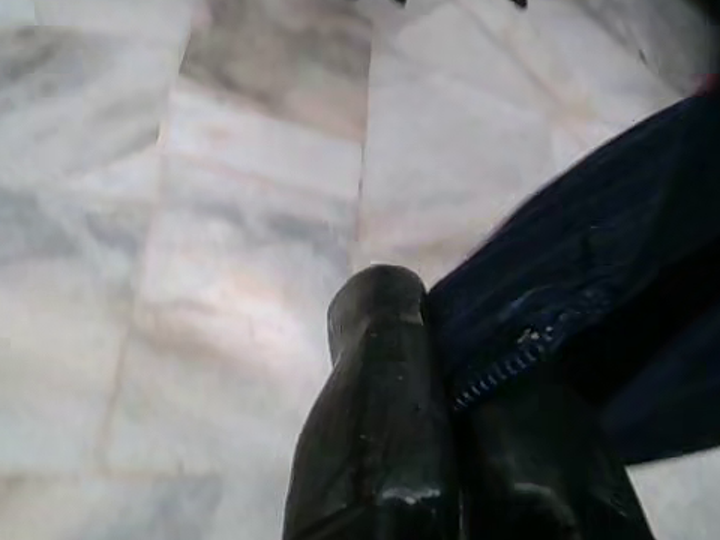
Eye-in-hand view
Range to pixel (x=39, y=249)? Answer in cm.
77.6 centimeters
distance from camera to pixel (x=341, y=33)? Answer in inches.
41.2 inches
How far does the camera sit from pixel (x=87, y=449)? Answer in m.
0.677 meters
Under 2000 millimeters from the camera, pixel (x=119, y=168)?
Yes
